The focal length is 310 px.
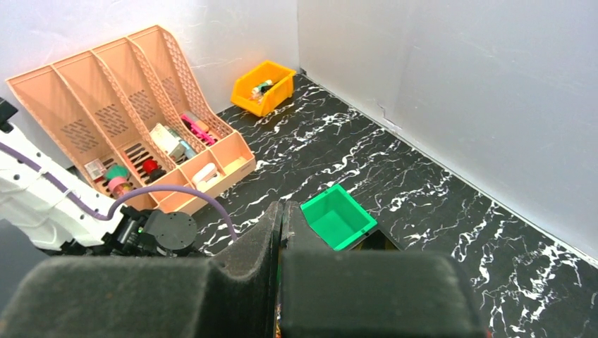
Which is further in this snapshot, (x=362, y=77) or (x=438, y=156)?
(x=362, y=77)

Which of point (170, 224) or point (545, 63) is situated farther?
point (545, 63)

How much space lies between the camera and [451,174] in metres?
0.760

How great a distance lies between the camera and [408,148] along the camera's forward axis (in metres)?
0.818

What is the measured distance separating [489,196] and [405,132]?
0.262 m

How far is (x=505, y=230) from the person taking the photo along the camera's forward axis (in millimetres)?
655

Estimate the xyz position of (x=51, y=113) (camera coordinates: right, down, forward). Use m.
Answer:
(-0.541, -0.129, 0.660)

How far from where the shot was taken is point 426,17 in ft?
2.125

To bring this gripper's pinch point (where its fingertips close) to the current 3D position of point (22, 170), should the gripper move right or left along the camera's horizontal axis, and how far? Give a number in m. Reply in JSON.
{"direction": "left", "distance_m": 0.314}

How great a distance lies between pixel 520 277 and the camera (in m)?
0.588

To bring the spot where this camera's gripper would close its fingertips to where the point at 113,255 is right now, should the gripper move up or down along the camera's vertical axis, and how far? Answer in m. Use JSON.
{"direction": "down", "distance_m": 0.099}

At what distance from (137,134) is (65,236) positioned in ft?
1.339

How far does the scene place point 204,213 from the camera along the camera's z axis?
701 mm

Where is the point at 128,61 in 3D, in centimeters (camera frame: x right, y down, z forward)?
(-40.4, -26.2, 71.6)

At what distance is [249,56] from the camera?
3.083 ft

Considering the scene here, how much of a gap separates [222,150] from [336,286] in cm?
72.9

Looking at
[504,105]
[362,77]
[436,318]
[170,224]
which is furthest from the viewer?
[362,77]

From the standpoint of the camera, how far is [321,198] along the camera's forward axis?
625 millimetres

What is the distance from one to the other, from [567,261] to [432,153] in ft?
1.158

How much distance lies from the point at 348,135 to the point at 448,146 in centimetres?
25.6

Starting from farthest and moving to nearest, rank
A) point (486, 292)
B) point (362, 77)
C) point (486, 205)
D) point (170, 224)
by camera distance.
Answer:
1. point (362, 77)
2. point (486, 205)
3. point (486, 292)
4. point (170, 224)

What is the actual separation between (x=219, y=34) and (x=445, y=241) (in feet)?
2.514

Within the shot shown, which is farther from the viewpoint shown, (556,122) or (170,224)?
(556,122)

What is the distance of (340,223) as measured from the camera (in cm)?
67.3

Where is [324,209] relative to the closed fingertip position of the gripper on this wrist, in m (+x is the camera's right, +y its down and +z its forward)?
(0.061, 0.063, 0.513)

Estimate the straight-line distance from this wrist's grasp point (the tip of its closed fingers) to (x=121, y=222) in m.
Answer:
0.390

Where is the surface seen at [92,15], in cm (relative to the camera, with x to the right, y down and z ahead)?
(-43.1, -32.6, 62.7)
